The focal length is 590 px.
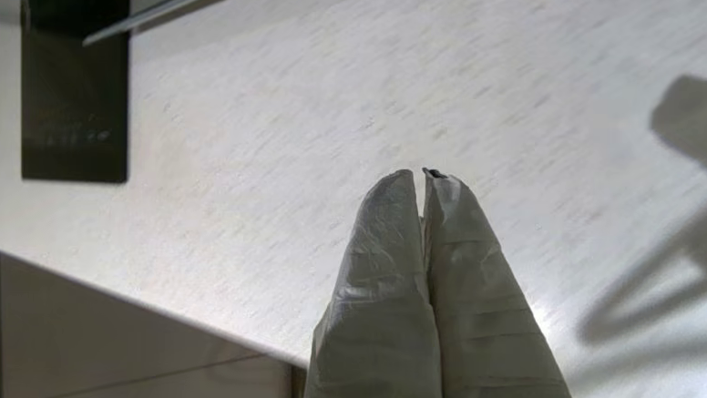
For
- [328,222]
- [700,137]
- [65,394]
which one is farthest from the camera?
[65,394]

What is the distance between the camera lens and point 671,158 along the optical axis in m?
0.18

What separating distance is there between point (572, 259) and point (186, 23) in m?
0.30

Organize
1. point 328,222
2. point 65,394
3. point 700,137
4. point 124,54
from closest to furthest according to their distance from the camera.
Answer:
point 700,137, point 328,222, point 124,54, point 65,394

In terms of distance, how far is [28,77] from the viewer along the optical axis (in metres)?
0.68

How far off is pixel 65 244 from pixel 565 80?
1.819 ft

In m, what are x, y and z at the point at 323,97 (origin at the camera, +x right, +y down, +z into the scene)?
(-0.015, -0.051, 0.297)

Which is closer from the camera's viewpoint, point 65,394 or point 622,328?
point 622,328

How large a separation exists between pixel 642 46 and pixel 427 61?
89 mm

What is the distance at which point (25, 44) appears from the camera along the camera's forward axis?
0.69m

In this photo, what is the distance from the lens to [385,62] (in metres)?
0.27

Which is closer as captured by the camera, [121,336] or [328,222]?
[328,222]

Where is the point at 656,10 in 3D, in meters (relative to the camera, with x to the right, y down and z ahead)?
(0.095, -0.059, 0.184)

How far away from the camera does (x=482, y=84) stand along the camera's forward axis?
23.3 centimetres

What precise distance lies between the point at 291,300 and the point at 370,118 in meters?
0.11

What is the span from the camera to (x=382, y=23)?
0.27m

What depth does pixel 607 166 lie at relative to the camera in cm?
19.8

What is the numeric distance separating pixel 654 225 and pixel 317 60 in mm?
180

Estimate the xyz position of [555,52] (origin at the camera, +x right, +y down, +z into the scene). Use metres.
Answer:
(0.072, -0.052, 0.209)

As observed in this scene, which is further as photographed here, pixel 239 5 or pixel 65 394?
pixel 65 394

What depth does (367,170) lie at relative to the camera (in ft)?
0.91

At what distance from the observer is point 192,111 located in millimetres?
394

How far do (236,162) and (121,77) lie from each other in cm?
18.1
